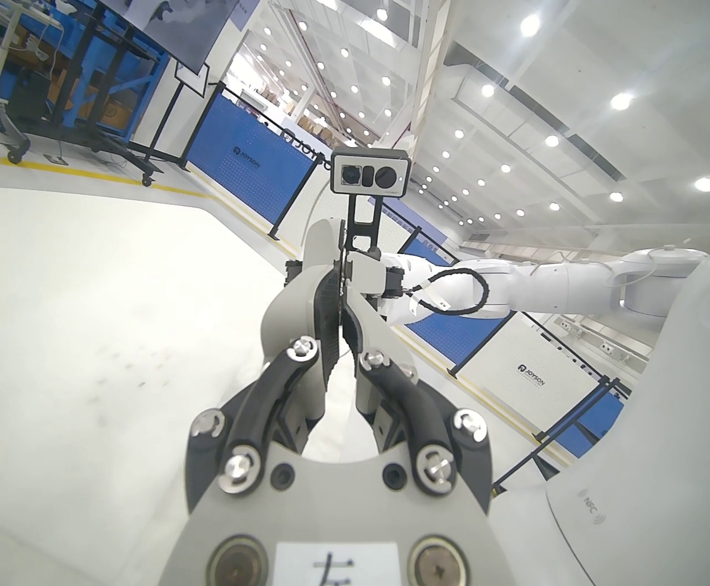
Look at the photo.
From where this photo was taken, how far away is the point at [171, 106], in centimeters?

245.5 cm

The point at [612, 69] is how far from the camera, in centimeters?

247.7 cm

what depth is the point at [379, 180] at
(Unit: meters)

0.226 m

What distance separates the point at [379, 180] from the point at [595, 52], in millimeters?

4261 mm

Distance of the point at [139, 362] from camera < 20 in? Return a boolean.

true

